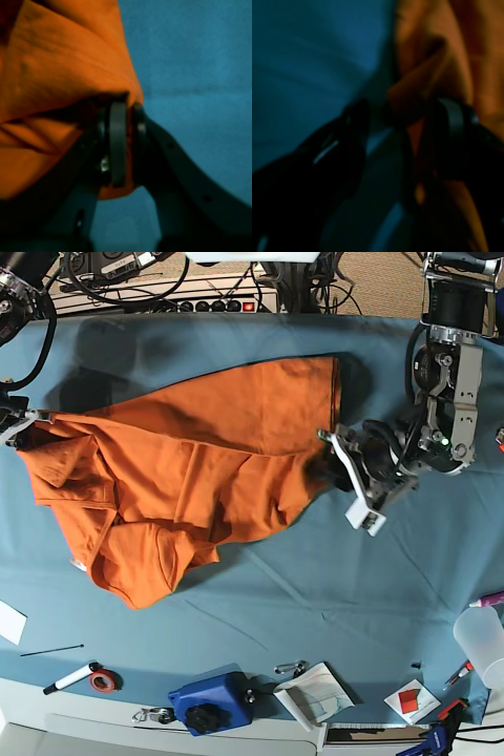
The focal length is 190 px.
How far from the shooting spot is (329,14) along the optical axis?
10.6 centimetres

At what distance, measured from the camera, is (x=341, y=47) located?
0.353 feet

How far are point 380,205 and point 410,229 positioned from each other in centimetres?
2.6

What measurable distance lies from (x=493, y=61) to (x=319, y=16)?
0.109 meters

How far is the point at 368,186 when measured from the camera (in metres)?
0.113

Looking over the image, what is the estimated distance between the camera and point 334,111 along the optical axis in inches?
4.26

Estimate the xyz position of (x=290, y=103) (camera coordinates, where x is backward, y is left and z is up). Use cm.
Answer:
(-10.5, 4.4, 1.2)

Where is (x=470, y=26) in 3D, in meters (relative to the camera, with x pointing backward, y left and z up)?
(-0.117, -0.061, 0.065)

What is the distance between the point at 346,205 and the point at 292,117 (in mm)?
56

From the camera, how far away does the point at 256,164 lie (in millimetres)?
103

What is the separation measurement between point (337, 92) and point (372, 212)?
72 millimetres

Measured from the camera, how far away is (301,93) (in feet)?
0.345

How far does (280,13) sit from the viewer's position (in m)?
0.102

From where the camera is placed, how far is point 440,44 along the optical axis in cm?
10.0

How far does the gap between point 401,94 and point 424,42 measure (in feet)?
0.103

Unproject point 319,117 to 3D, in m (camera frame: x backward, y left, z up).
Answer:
(-0.107, 0.030, 0.004)

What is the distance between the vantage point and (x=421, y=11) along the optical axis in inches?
4.35

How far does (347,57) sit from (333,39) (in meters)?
0.011
